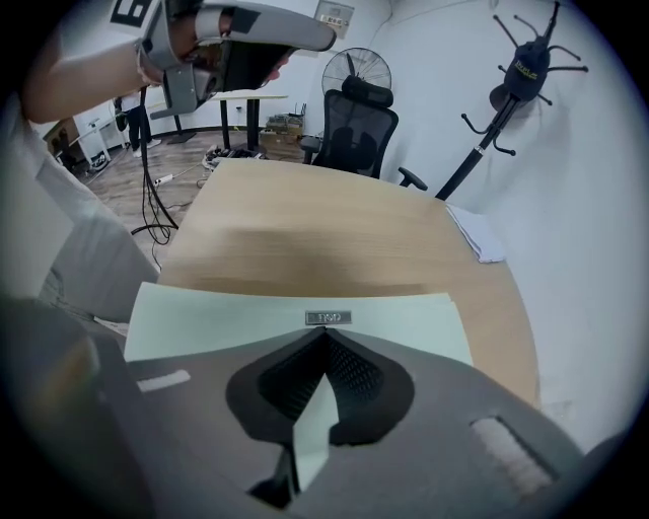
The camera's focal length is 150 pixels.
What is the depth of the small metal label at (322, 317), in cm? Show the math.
Physical size ≈ 3.7 cm
Endpoints: (305, 317), (351, 317)
Size in pixels = 351 − 305 = 46 px
Distance from the camera = focal length × physical size / size in pixels = 150 × 3.7 / 46 = 12.1 cm
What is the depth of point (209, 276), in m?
0.16
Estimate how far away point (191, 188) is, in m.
1.32
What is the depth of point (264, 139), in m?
1.93
